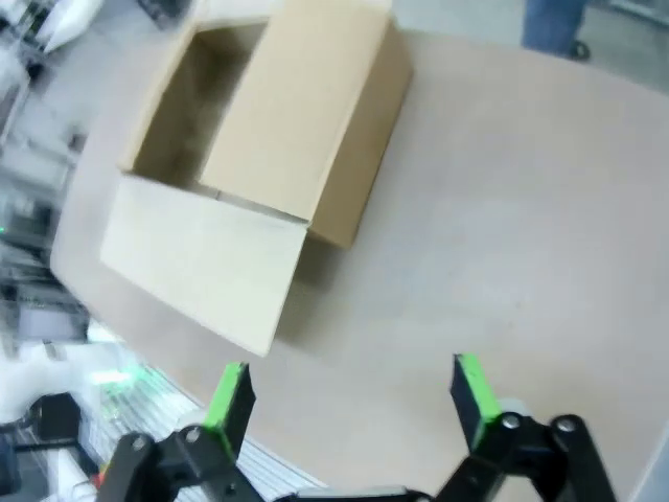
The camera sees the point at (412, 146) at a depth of forty-two centimetres.
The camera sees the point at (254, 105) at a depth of thirty-five centimetres.
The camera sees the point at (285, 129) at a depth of thirty-four centimetres.
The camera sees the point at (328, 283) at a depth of forty-four centimetres.
